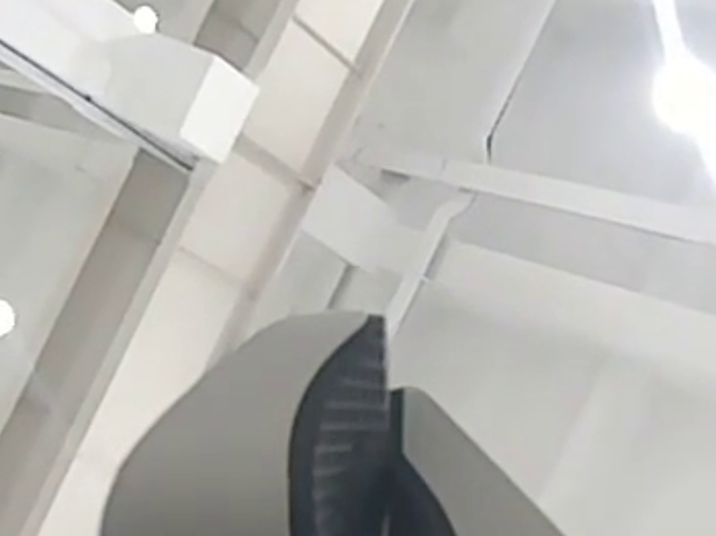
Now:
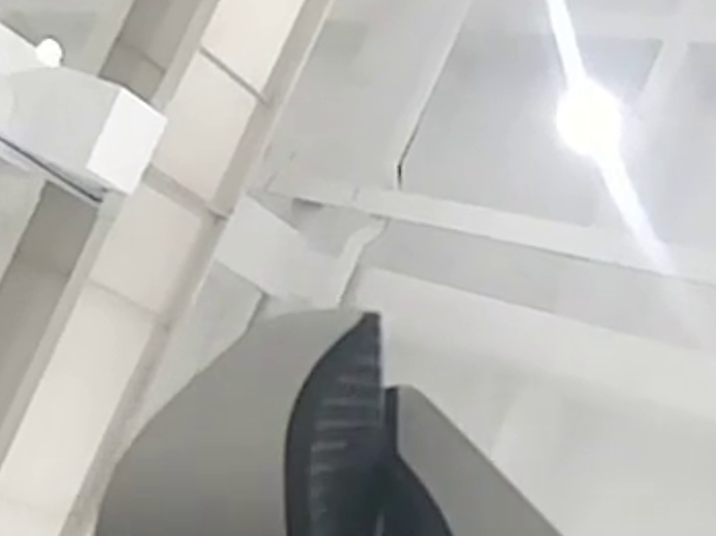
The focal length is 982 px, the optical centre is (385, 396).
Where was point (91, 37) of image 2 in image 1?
[186, 5]
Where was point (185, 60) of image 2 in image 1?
[278, 28]
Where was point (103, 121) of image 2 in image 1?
[196, 89]
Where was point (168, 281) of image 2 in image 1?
[256, 249]
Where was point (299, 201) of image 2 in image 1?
[387, 172]
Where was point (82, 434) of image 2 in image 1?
[166, 399]
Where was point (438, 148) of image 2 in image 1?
[530, 121]
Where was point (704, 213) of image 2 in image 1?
out of view
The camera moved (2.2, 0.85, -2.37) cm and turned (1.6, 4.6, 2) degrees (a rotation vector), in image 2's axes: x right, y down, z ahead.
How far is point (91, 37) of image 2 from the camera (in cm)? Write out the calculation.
Match in image 1: (186, 5)
Lens distortion: small
With the camera's turn undone = (186, 5) rotated by (-1.6, -4.6, -2) degrees = (92, 37)
Disparity in x = 92 − 91 = 1 px, too small to triangulate
Estimated depth ≈ 820.6 cm
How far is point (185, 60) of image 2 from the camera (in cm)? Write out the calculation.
Match in image 1: (278, 28)
Lens distortion: small
With the camera's turn undone = (278, 28) rotated by (-1.6, -4.6, -2) degrees = (186, 60)
Disparity in x = 186 − 185 = 1 px, too small to triangulate
Estimated depth ≈ 775.1 cm
